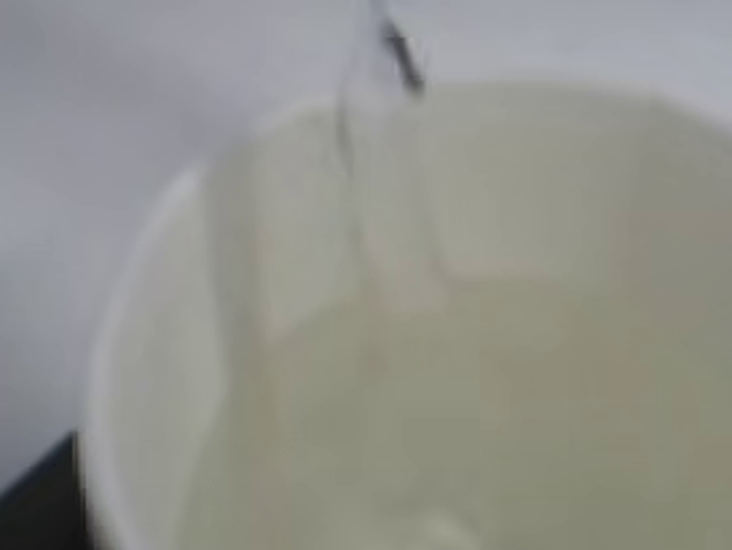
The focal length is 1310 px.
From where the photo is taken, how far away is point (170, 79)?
292mm

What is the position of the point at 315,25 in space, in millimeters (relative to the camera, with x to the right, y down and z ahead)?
(-12, -59, 308)

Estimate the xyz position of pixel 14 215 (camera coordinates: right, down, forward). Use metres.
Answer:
(-0.067, -0.012, 0.260)

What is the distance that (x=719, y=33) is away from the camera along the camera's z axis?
315mm

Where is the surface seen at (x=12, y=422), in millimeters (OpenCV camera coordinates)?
(-57, 23, 227)

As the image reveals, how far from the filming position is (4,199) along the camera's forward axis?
0.26 m

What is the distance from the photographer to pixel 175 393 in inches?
4.67

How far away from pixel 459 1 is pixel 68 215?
0.11 metres

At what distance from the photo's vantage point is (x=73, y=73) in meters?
0.29

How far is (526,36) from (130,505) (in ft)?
0.73

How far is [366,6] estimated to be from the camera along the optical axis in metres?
0.32

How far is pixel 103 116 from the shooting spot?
0.28m

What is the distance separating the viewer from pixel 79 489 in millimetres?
104

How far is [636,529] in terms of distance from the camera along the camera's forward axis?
14.6 cm
